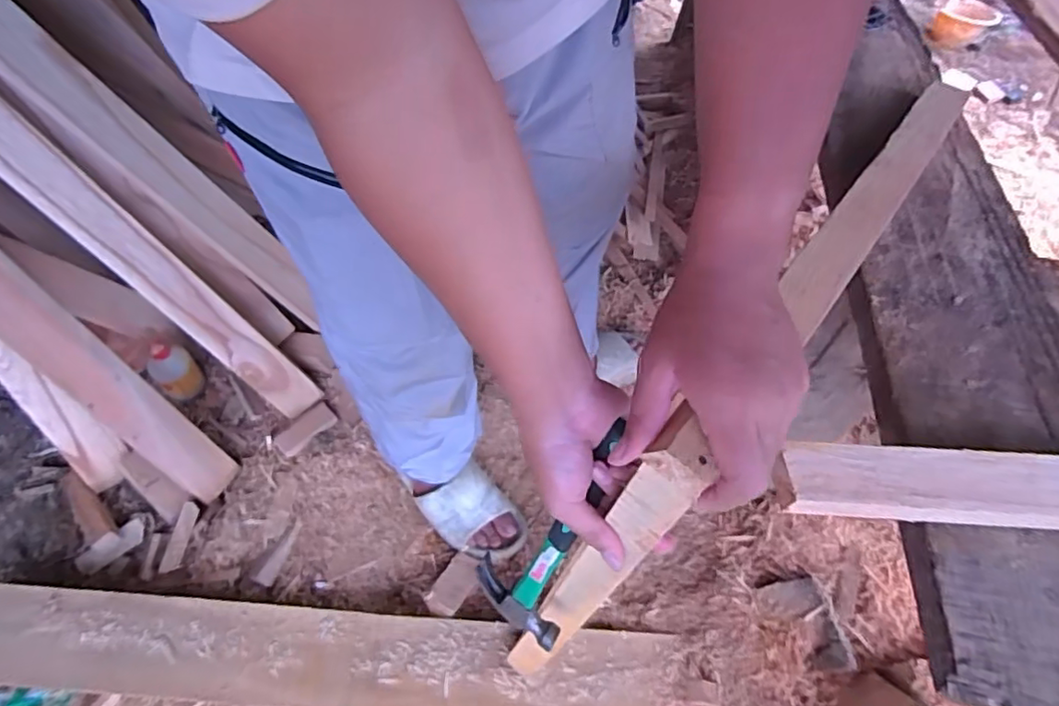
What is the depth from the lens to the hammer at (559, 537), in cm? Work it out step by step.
Opposite edges: (621, 417), (538, 645)
True size across the line of sight ≈ 20.2 cm
Size in pixels = √((621 - 538)² + (645 - 417)²) = 243 px
Focal length ≈ 580 px
Distance = focal length · true size / size in pixels = 580 · 20.2 / 243 = 48.2 cm
